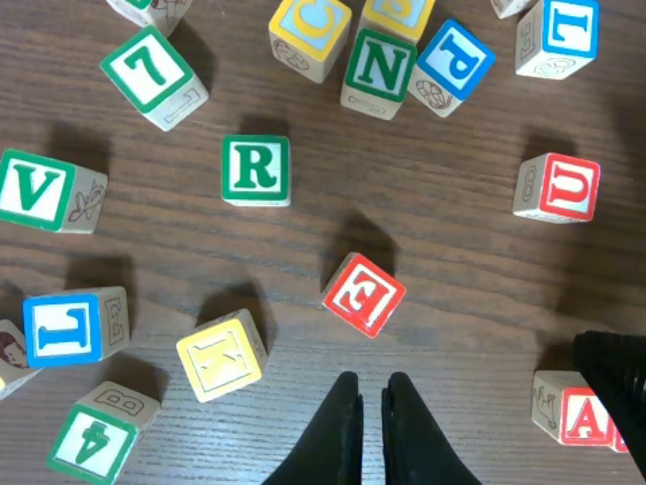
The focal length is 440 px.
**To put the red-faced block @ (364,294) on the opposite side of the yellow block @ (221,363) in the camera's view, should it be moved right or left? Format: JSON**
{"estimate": "left"}

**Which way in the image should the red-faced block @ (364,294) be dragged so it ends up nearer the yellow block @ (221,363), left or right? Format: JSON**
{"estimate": "left"}

